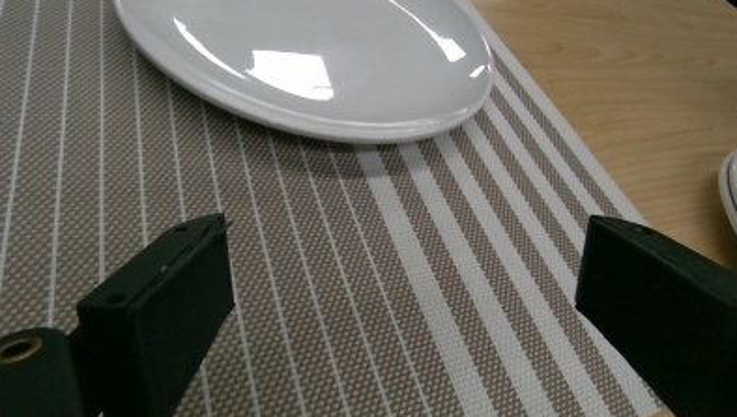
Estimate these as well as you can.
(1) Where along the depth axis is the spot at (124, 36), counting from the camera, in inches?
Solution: 7.6 inches
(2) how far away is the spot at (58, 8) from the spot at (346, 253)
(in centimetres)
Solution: 18.1 centimetres
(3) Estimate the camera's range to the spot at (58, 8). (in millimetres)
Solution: 190 millimetres
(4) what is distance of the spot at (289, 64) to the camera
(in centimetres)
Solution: 21.2 centimetres
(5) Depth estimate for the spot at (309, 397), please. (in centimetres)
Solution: 12.3 centimetres
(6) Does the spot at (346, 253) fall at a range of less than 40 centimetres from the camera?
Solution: yes
